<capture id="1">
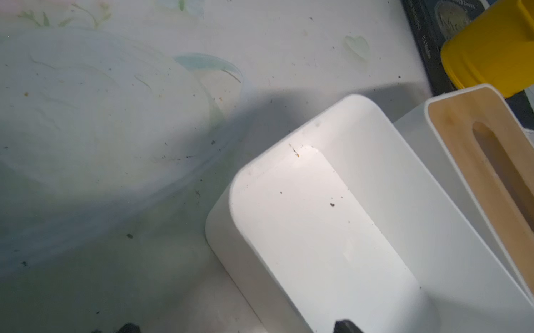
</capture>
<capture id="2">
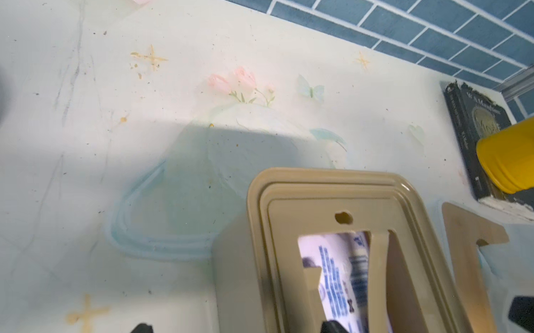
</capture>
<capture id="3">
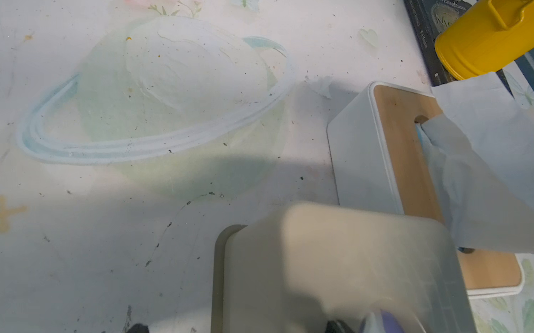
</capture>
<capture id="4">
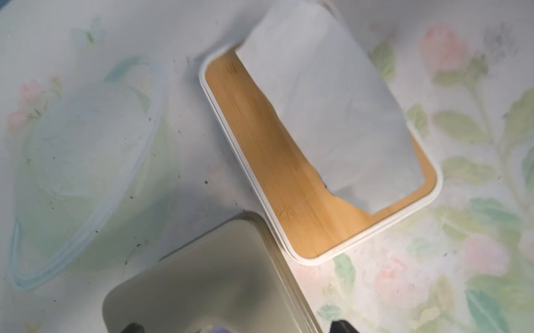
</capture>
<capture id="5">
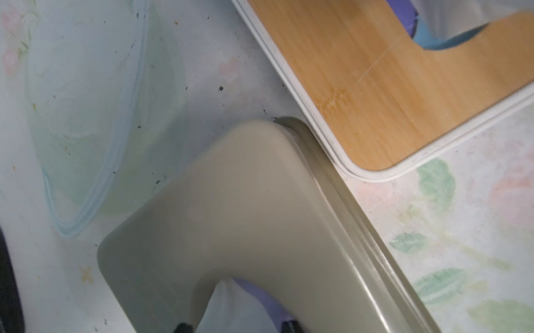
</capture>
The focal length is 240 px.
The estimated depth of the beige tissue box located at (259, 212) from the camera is 9.5 centimetres.
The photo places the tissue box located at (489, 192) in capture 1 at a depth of 18.8 centimetres.
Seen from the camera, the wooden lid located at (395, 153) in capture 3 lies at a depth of 21.2 centimetres.
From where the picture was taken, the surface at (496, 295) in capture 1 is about 16.5 centimetres away.
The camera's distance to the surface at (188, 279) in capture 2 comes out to 17.2 centimetres.
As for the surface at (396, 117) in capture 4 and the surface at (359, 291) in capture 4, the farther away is the surface at (359, 291) in capture 4.
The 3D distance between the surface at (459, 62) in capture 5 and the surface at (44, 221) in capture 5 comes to 36.4 centimetres.
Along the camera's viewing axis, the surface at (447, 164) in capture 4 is 25.1 centimetres out.
